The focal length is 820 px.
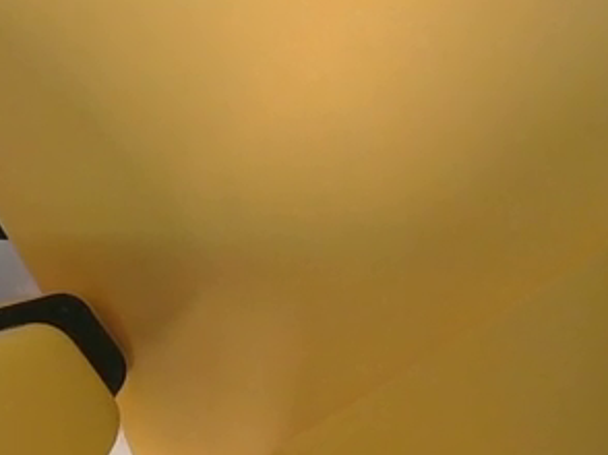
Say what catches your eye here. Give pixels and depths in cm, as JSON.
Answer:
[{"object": "sheet", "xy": [375, 178], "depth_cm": 7.7}]

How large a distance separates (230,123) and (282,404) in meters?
0.032

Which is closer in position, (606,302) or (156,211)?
(606,302)

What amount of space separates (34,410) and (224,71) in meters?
0.040

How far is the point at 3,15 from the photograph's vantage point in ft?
0.379

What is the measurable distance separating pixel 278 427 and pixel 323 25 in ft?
0.149

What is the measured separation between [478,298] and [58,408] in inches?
1.71

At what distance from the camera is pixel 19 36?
0.373ft

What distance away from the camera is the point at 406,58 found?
72mm

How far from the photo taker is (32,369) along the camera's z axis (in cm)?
8.1

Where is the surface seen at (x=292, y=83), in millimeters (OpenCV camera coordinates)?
(-1, -14, 81)

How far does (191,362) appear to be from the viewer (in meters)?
0.104

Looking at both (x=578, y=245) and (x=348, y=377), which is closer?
(x=578, y=245)

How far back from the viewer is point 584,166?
2.52 inches

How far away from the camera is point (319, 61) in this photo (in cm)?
7.8

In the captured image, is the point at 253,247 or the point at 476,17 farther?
the point at 253,247

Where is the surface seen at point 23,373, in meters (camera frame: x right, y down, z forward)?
(-0.029, 0.015, 0.080)

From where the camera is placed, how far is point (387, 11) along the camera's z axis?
0.072 m
